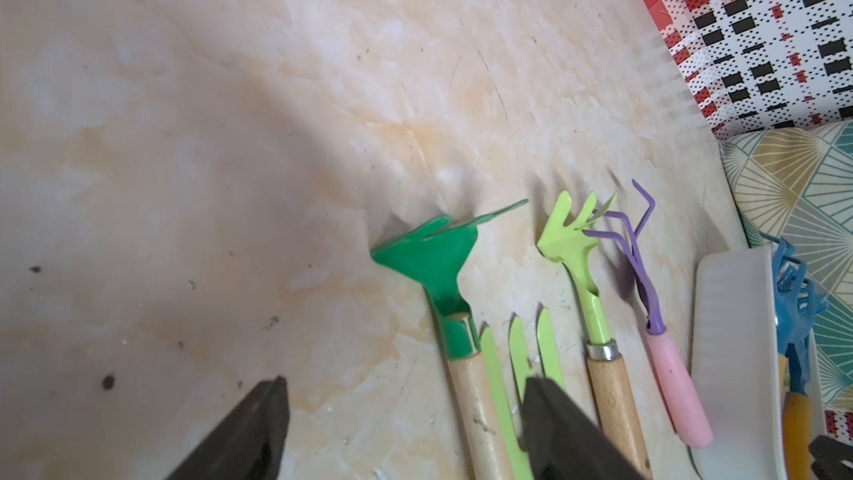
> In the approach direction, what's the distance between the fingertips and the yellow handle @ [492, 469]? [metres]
0.031 m
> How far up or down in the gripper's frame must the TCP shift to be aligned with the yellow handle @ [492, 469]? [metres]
down 0.089 m
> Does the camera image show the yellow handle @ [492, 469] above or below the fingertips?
below
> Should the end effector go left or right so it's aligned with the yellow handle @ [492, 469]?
right
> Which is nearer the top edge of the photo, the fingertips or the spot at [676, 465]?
the fingertips
